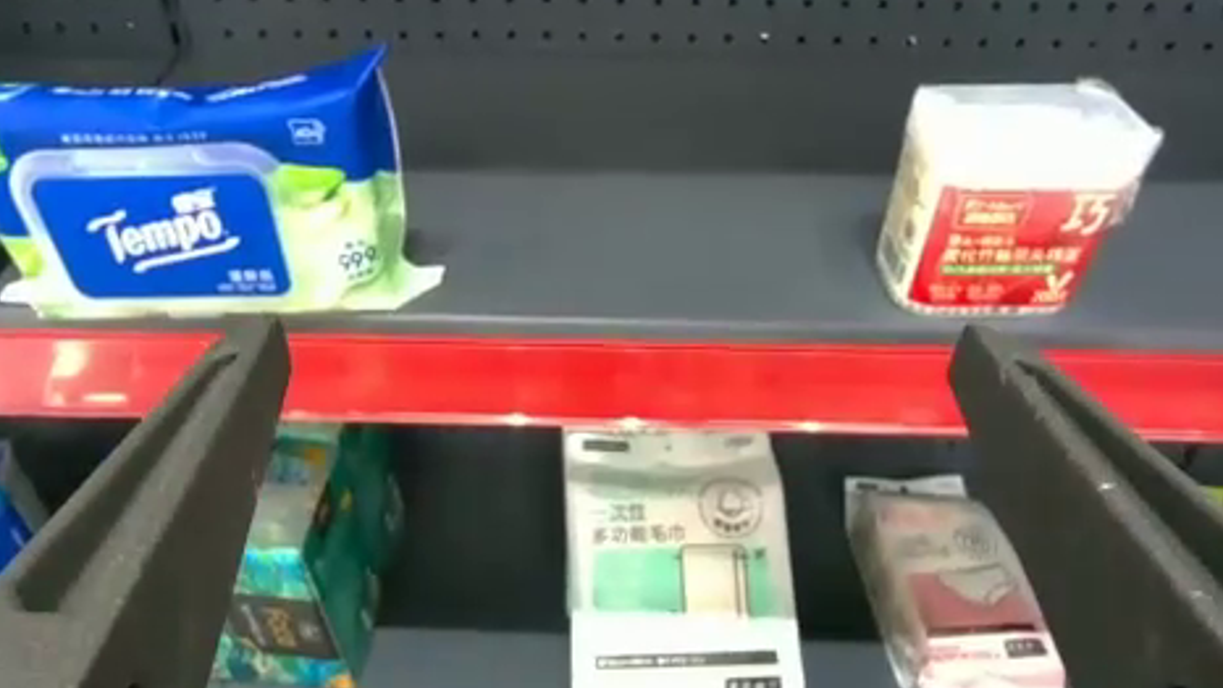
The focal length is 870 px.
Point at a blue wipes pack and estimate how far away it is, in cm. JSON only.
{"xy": [166, 193], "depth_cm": 33.5}
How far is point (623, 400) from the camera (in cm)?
38.3
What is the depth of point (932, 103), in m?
0.367
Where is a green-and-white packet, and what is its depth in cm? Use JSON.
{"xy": [681, 576], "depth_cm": 65.7}
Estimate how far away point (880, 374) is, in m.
0.376
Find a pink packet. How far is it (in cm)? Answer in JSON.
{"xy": [956, 586], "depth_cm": 71.5}
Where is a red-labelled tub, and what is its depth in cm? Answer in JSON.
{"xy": [1014, 193], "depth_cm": 34.2}
